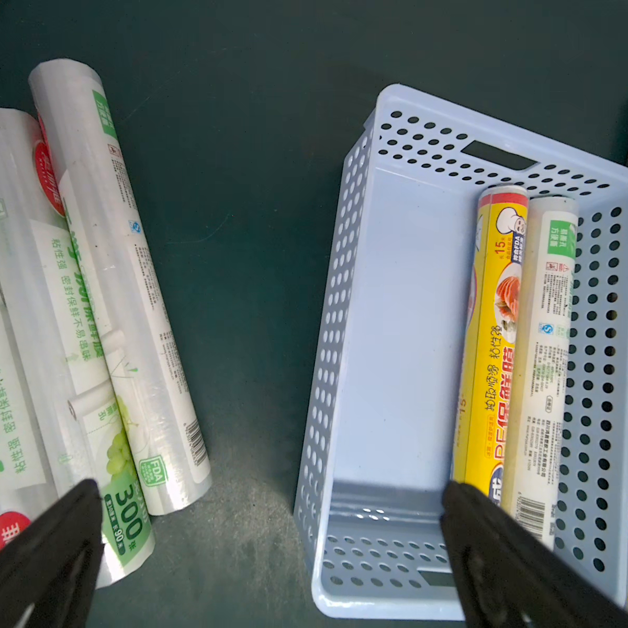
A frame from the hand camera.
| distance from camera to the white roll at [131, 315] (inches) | 9 |
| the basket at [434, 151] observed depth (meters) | 0.30 |
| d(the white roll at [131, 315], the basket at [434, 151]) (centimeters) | 28 |
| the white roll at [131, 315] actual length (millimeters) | 297 |
